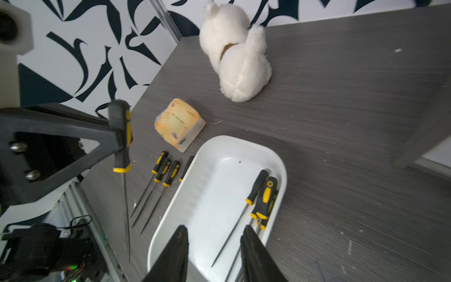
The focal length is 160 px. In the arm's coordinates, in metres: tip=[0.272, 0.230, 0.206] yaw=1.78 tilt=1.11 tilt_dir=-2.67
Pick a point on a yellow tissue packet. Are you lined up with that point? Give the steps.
Yellow tissue packet: at (179, 123)
Spot straight below the gripper: (275, 245)
Error right in the picture ~ -0.182 m
Error up in the picture ~ 0.247 m
Picture right, in the arm's axes = (cos(yaw), sin(yaw)) = (cos(1.78), sin(1.78)) = (-0.208, 0.978)
Picture up, in the arm's axes = (-sin(yaw), cos(yaw)) = (-0.978, -0.208)
Move = error right * picture right + error up * picture up = -0.182 * (-0.208, 0.978) + 0.247 * (-0.978, -0.208) = (-0.204, -0.229) m
Goal = tip + move = (0.272, 0.230) + (-0.204, -0.229) = (0.068, 0.001) m
Distance to move = sqrt((-0.204)**2 + (-0.229)**2) = 0.307 m
Lined up (within 0.02 m)? 0.307 >= 0.02, so no
